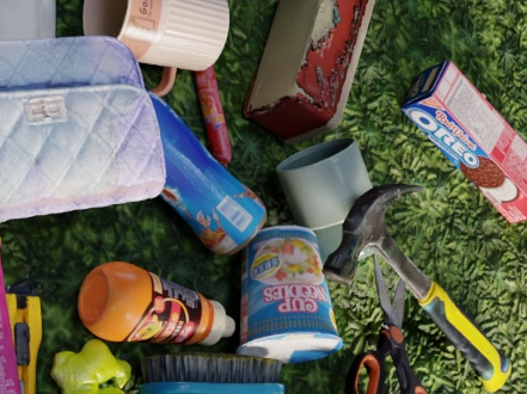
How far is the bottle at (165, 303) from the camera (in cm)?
94.5
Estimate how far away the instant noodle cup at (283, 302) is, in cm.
100.8
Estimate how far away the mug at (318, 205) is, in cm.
106.9
